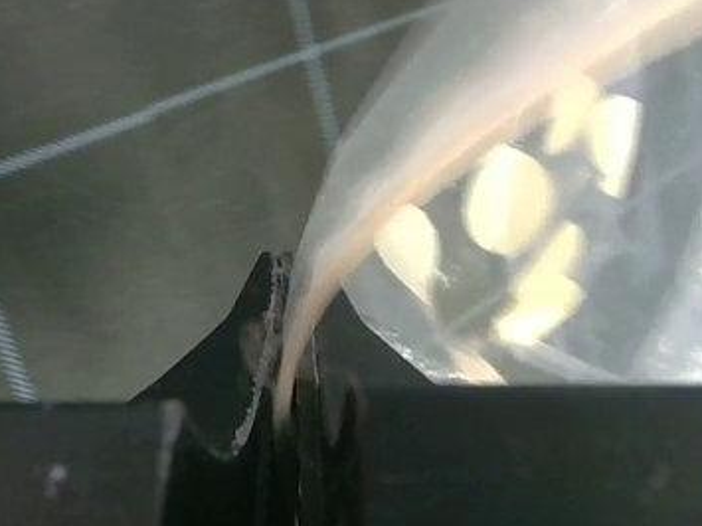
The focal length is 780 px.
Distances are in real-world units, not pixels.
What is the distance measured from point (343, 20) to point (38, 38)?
3.68 inches

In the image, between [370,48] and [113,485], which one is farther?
[370,48]

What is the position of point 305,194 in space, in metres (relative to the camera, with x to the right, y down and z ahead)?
(-0.014, -0.021, 0.235)

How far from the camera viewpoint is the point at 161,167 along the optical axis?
0.666ft

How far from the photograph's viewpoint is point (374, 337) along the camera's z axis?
105 mm

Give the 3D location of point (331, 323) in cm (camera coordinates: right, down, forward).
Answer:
(-0.3, 0.8, 10.9)

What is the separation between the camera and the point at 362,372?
92mm

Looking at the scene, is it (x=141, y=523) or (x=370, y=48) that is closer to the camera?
(x=141, y=523)

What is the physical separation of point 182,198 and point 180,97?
27 millimetres

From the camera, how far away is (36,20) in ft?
0.579

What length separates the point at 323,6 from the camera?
0.227m

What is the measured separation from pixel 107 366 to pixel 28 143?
0.201 feet

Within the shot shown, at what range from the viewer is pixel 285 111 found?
0.225 metres

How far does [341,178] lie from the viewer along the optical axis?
0.810 feet

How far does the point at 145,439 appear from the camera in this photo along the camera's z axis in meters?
0.034

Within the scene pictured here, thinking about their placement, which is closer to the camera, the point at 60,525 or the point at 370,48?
the point at 60,525

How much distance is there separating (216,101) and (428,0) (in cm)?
8.8

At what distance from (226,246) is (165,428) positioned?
0.187m

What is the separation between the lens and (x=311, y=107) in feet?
0.755

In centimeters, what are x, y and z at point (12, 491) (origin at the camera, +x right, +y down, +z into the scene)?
(-1.4, 0.9, 3.2)

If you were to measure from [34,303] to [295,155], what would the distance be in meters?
0.085
